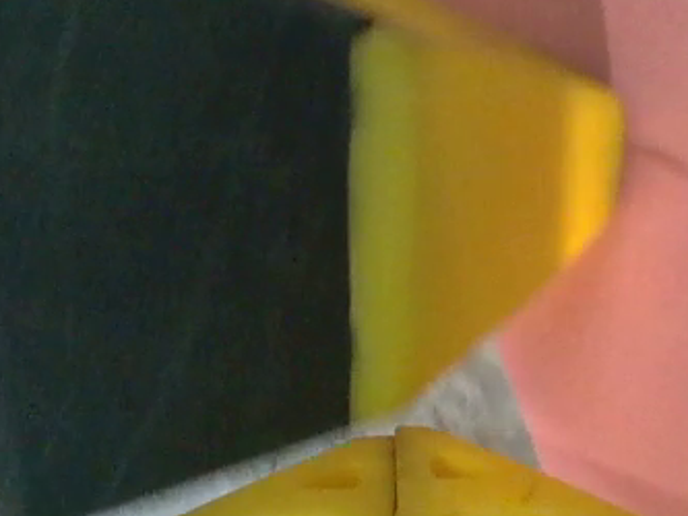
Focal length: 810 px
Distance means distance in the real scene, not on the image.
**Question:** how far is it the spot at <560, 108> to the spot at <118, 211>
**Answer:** 0.041 m

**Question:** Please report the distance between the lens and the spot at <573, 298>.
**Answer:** 0.099 m

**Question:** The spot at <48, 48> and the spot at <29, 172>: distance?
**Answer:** 0.010 m

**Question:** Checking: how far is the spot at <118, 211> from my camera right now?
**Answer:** 0.063 m

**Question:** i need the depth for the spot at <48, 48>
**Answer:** 0.058 m

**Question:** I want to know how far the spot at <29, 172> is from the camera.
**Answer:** 0.062 m

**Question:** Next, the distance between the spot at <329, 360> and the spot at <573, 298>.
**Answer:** 0.042 m

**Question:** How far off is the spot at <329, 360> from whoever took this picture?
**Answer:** 0.069 m

